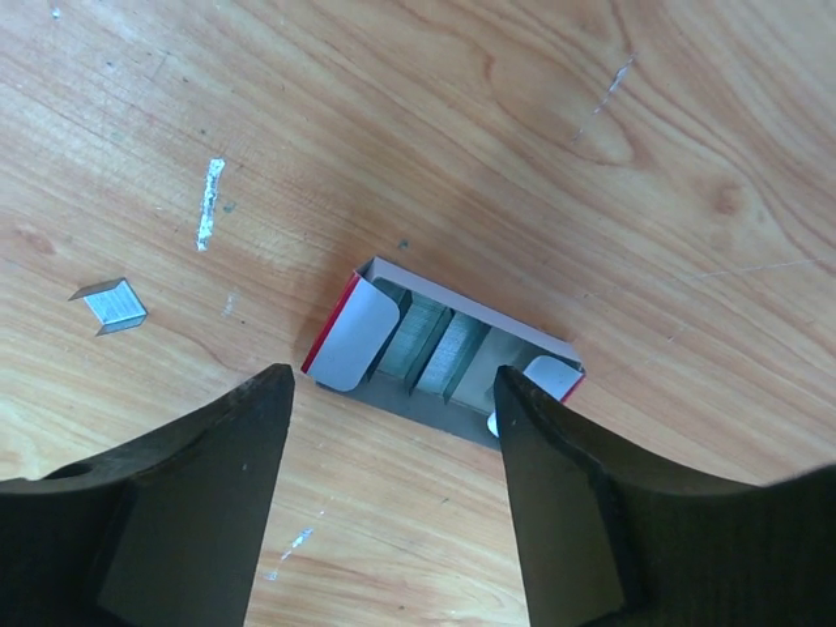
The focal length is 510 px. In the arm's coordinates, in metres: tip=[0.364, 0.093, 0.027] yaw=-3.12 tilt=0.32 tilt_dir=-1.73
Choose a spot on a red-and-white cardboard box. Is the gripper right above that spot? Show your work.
Red-and-white cardboard box: at (408, 346)
Where the gripper would land: (391, 365)
Gap right in the picture ~ 0.005 m
Gap up in the picture ~ 0.007 m
Picture right, in the arm's axes = (cos(yaw), sin(yaw)) = (cos(-3.12), sin(-3.12)) = (-1.000, -0.022)
Picture up, in the arm's axes = (-sin(yaw), cos(yaw)) = (0.022, -1.000)
Move = gap right * picture right + gap up * picture up = 0.005 * (-1.000, -0.022) + 0.007 * (0.022, -1.000) = (-0.005, -0.007) m
New position = tip + move = (0.364, 0.093) + (-0.005, -0.007) = (0.359, 0.086) m
Length of the move = sqrt((-0.005)**2 + (-0.007)**2) = 0.009 m
Lined up (within 0.02 m)? 0.009 < 0.02, so yes
